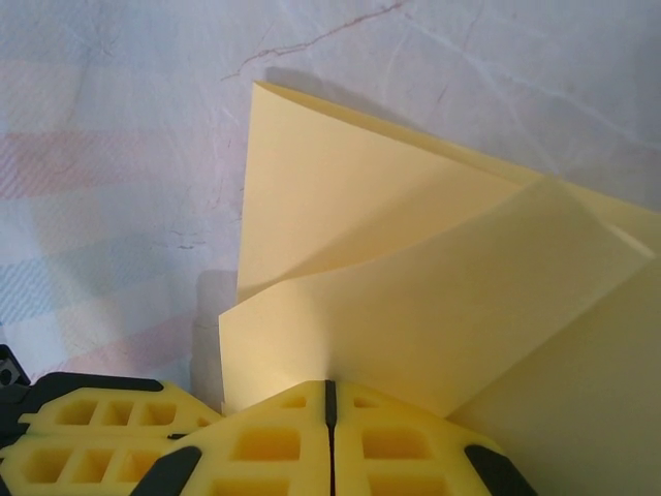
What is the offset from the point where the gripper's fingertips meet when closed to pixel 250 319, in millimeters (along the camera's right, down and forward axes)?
(-20, -17, 10)

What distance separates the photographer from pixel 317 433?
6.6 centimetres

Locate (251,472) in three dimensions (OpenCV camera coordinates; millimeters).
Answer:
(-10, 31, 56)

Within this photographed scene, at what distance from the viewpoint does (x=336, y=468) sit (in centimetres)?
5.7

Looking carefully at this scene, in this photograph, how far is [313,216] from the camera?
0.268 feet

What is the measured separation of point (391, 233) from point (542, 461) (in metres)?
0.043

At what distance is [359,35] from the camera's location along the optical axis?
66mm

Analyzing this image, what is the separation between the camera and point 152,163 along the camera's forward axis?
12.6 cm

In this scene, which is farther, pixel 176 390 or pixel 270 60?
pixel 176 390

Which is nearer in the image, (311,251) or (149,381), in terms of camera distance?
(311,251)

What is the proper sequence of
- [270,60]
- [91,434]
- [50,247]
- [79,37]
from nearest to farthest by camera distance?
1. [270,60]
2. [91,434]
3. [79,37]
4. [50,247]

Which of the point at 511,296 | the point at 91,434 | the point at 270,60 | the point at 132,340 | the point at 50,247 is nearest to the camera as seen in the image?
the point at 511,296

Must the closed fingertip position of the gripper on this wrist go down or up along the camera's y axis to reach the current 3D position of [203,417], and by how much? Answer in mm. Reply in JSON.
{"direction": "down", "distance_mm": 20}

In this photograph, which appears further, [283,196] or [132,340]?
[132,340]

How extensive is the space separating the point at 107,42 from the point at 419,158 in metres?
0.116

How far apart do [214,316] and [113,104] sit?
0.079m

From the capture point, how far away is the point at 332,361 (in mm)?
87

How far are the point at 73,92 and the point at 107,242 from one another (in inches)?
2.37

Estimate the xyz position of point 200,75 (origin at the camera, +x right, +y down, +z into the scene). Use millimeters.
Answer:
(-30, -42, 97)

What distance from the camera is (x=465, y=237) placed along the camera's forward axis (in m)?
0.061

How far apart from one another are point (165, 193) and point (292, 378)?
0.069 meters

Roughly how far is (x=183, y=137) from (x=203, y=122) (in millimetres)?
12

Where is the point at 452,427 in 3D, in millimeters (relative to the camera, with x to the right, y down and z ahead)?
(21, 30, 67)

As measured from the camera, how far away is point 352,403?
78mm

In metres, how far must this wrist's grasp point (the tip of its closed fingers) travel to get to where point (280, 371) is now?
0.016

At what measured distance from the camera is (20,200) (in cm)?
26.6

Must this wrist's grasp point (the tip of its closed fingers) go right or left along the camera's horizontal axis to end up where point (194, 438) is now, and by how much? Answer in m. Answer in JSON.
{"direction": "left", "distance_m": 0.023}
